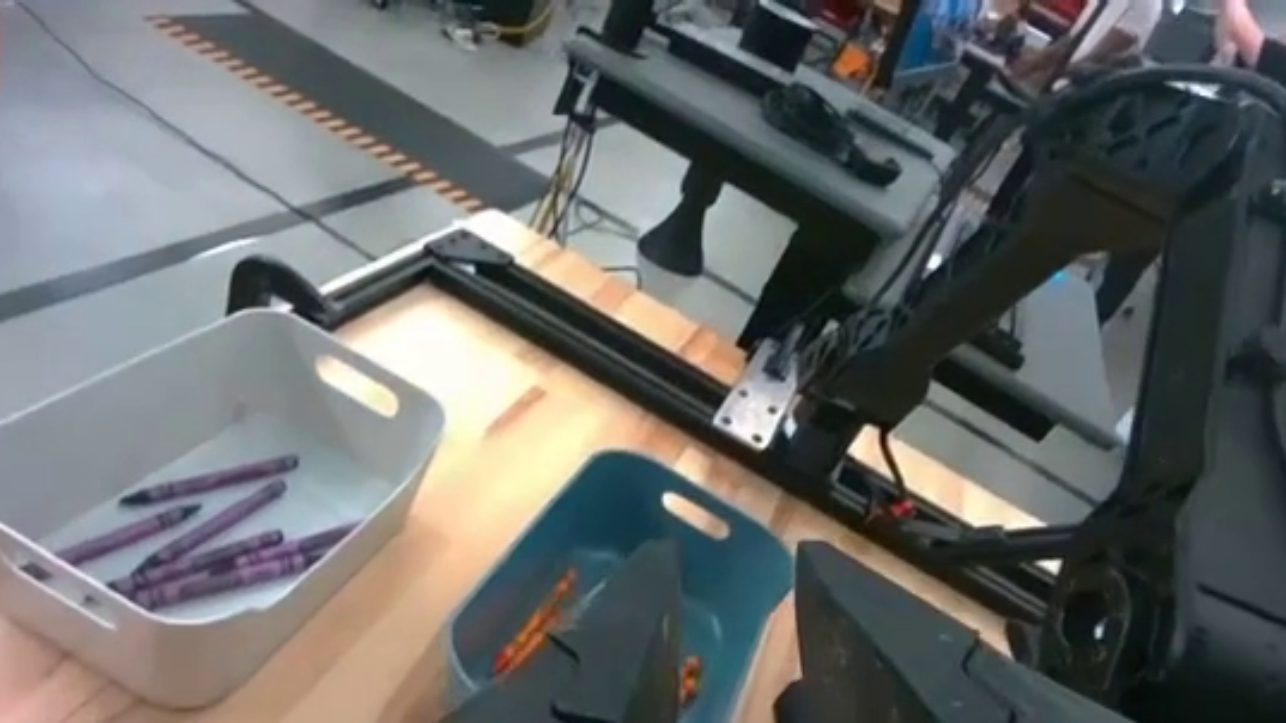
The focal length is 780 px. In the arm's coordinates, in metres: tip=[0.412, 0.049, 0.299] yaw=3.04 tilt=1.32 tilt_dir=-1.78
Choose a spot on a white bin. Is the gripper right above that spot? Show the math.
White bin: pixel (185, 515)
Spot straight below the gripper: below the image
Gap right in the image ≈ -0.176 m
Gap up in the image ≈ 0.235 m
Image right, in the arm's axes = (cos(yaw), sin(yaw)) = (cos(3.04), sin(3.04)) = (-0.995, 0.101)
Image up, in the arm's axes = (-sin(yaw), cos(yaw)) = (-0.101, -0.995)
Move = gap right · image right + gap up · image up = -0.176 · (-0.995, 0.101) + 0.235 · (-0.101, -0.995) = (0.151, -0.252) m
Goal = tip + move = (0.412, 0.049) + (0.151, -0.252) = (0.563, -0.203) m
Length of the move = √(0.151² + (-0.252)²) = 0.294 m
Lined up (within 0.02 m)? 0.294 ≥ 0.02, so no
